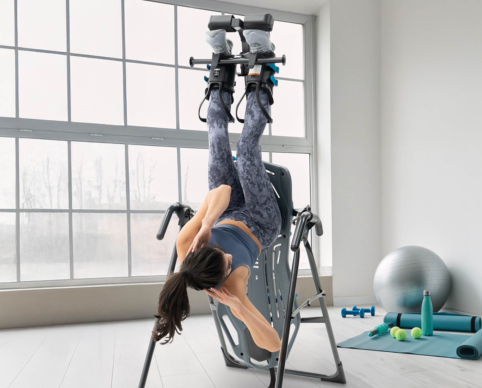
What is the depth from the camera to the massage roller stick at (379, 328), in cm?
283.2
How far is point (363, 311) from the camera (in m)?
3.498
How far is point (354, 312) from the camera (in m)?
3.449
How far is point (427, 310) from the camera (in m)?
2.713
